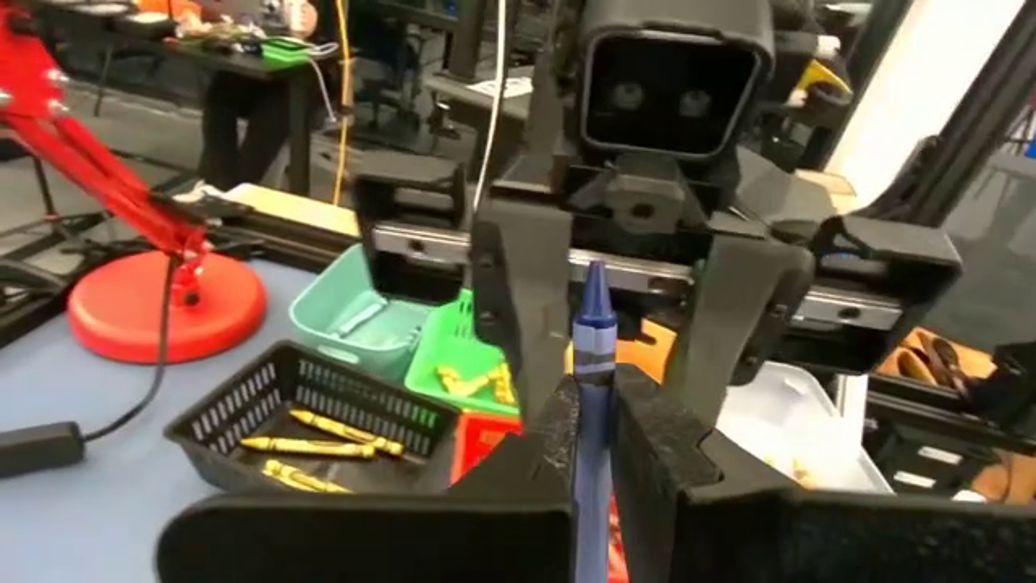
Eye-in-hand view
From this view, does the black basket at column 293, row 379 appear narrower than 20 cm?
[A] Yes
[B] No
[A]
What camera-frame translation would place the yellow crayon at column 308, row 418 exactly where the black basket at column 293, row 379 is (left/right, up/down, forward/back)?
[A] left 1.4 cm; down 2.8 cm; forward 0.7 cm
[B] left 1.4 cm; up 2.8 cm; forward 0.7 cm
[B]
